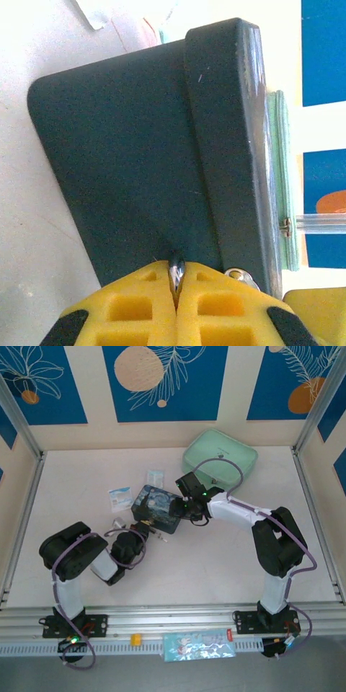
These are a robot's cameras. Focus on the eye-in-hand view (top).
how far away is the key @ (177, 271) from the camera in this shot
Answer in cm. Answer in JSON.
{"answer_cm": 8.3}
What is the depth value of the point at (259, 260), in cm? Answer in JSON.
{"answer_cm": 9.0}
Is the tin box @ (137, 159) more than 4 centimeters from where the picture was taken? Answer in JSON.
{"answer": true}
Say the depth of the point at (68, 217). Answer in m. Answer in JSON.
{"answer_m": 0.112}
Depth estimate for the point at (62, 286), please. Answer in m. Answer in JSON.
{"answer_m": 0.107}
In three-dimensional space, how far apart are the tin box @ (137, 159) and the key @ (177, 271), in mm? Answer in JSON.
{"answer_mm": 36}
